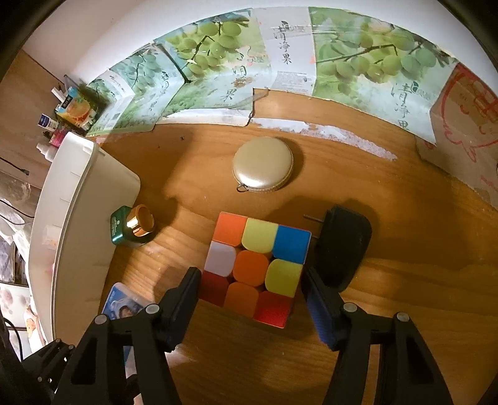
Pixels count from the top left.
Q1. the round beige case at (263,165) how wide
A1. Roughly 5.3 cm.

Q2. Depth-wise, the round beige case at (263,165) or the multicoloured puzzle cube at (257,266): which comes first?
A2. The multicoloured puzzle cube.

Q3. Could you tell me whether the multicoloured puzzle cube at (257,266) would fit into a gap 10 cm wide? Reply YES or NO.
A3. YES.

Q4. Please report the distance between the lens and the black plug adapter at (344,246).
A4. Roughly 11.8 cm.

Q5. I want to know how far the gold cap at (131,224) is from the camera.
A5. Roughly 15.9 cm.

